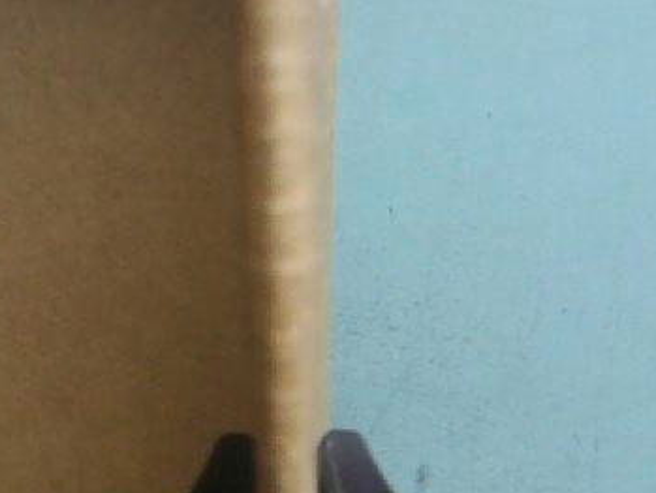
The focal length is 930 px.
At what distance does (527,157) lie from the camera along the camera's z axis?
53.8 cm

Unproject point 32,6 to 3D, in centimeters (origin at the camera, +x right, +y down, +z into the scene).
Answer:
(-5.2, -4.2, 16.1)

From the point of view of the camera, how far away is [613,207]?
1.739ft

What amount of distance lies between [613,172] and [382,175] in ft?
0.433

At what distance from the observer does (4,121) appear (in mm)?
165

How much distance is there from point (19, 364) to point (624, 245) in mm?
411

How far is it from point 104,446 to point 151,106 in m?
0.067

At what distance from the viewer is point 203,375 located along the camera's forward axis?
174 millimetres

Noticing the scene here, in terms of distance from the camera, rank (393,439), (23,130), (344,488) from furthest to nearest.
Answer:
(393,439), (23,130), (344,488)

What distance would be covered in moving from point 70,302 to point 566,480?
35.2cm

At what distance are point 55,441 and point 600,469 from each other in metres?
0.353

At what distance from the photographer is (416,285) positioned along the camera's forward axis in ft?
1.641

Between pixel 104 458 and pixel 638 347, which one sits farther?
pixel 638 347

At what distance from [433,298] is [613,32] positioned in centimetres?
21.2

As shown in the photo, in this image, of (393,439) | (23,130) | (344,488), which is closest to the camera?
(344,488)

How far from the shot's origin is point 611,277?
20.17 inches

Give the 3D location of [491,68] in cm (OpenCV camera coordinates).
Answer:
(9.7, -10.6, 56.0)

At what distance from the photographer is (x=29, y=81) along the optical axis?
16.4cm

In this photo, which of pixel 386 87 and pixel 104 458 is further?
pixel 386 87

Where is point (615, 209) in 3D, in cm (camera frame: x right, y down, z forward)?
(16.0, -2.0, 52.9)

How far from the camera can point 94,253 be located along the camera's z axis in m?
0.170

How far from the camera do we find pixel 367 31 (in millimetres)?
563
